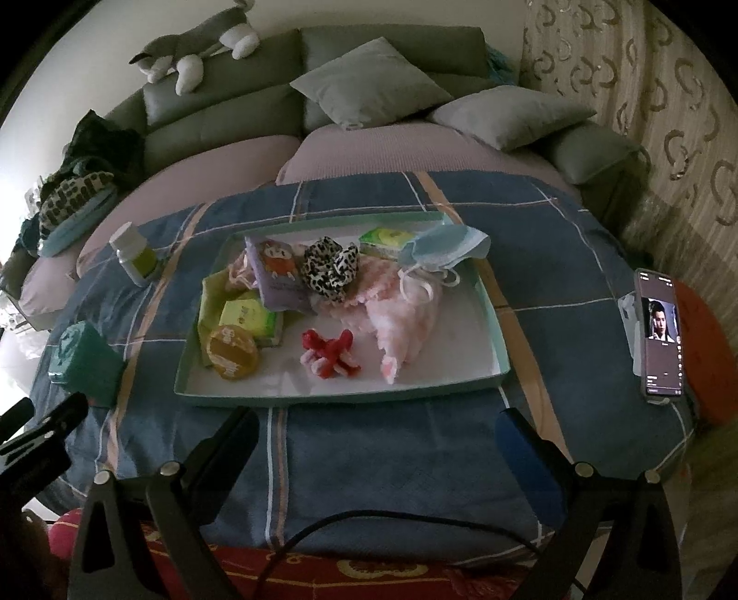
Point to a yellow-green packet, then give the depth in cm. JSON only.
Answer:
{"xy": [250, 319], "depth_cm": 24.6}

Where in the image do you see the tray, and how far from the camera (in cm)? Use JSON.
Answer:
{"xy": [494, 332], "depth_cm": 23.4}

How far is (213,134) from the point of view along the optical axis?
0.760 m

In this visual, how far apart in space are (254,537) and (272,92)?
3.995 ft

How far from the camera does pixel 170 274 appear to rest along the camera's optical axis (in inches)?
13.35

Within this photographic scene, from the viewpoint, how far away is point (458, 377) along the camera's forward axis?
0.746ft

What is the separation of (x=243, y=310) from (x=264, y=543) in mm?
205

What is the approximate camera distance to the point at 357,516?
165mm

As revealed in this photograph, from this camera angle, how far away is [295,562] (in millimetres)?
129

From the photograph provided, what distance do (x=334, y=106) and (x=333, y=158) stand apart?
0.321 metres

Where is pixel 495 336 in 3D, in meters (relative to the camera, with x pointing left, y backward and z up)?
(-0.106, -0.232, -0.009)

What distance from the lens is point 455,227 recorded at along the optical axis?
277 millimetres

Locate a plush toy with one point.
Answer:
[194, 51]

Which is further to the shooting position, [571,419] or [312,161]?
[312,161]

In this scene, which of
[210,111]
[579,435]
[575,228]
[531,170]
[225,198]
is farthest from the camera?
[210,111]

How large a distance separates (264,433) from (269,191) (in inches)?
17.06

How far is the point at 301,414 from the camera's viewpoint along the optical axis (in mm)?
216

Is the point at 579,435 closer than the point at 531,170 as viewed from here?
Yes

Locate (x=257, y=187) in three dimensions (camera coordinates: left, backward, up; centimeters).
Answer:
(26.2, -54.2, 30.9)

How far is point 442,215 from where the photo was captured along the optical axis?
13.12 inches
